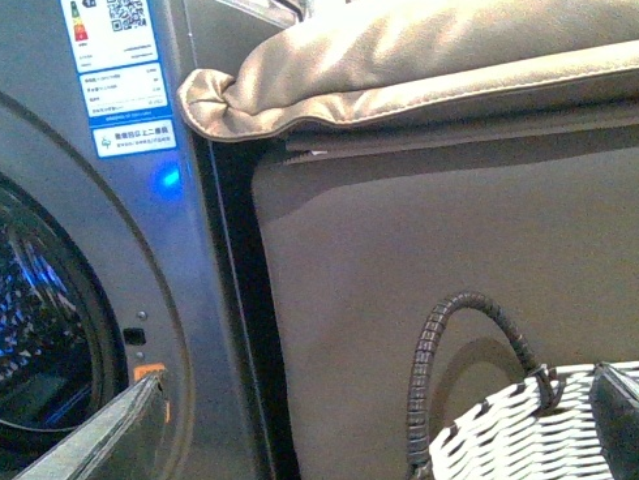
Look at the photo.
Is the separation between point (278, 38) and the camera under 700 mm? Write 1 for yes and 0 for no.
1
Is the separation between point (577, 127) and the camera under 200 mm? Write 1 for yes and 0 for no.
0
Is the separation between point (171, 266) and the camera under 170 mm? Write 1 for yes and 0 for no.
0
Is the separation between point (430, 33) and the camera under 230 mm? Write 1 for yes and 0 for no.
0
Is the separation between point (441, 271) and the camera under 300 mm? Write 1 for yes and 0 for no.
0
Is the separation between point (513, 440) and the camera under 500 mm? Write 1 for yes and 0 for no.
1
